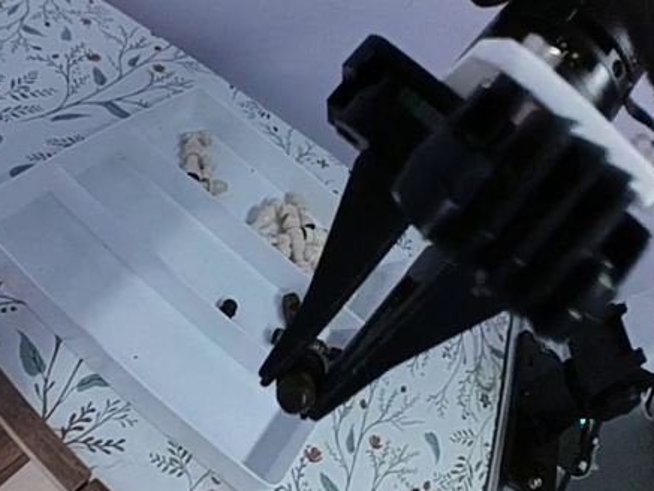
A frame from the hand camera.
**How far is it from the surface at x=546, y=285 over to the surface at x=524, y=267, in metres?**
0.004 m

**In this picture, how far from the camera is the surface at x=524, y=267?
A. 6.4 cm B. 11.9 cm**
A

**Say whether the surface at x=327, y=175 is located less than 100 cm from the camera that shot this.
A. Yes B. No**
A

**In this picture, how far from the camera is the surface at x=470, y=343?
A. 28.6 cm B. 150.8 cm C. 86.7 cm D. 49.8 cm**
D

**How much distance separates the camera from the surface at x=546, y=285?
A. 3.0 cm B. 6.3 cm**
B

